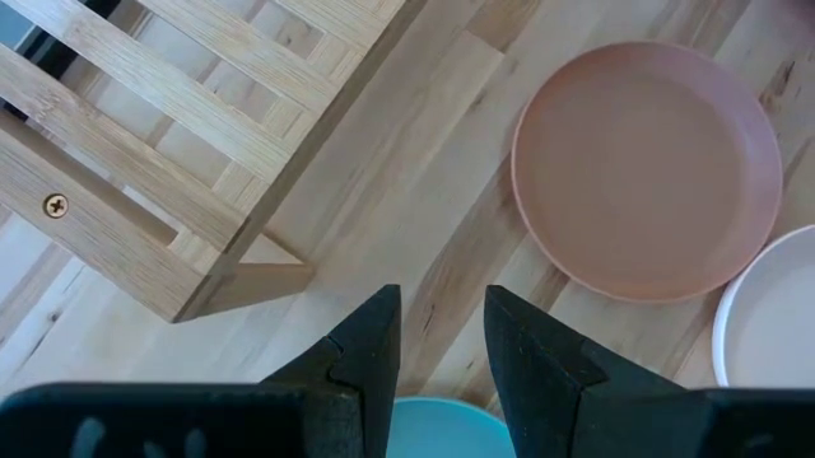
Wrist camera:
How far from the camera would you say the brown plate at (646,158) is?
From the viewpoint of this photo, the brown plate at (646,158) is 30.7 cm away.

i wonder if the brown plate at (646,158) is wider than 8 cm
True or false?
True

